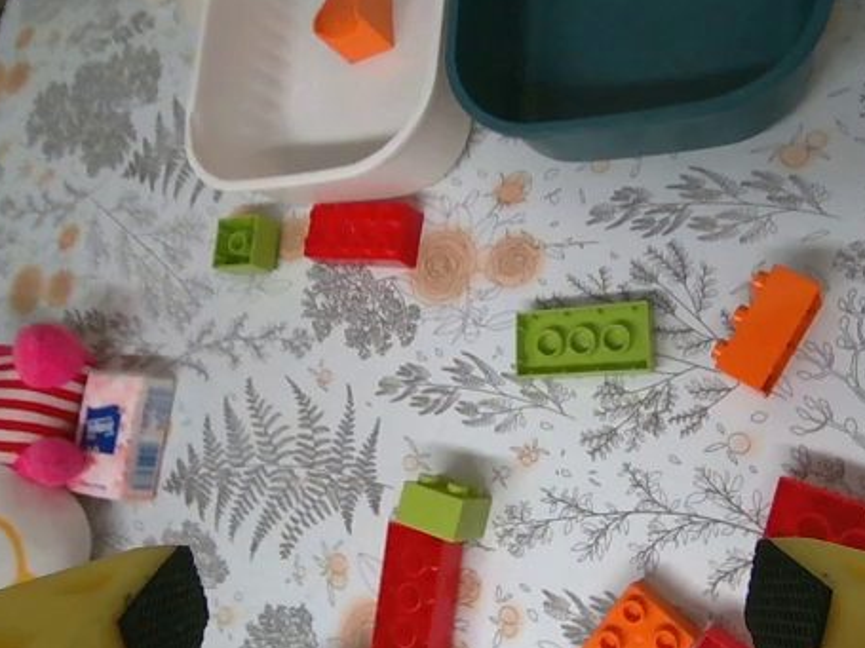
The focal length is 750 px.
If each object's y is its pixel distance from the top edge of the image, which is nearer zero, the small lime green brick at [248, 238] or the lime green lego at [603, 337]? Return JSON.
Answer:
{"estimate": "the small lime green brick"}
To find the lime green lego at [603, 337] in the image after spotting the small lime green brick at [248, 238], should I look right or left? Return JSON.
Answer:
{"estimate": "right"}
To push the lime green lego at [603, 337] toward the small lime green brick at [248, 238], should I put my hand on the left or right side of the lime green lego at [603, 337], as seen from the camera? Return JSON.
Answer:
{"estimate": "right"}
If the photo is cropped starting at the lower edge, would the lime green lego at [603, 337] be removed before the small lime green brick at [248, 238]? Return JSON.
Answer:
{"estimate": "yes"}
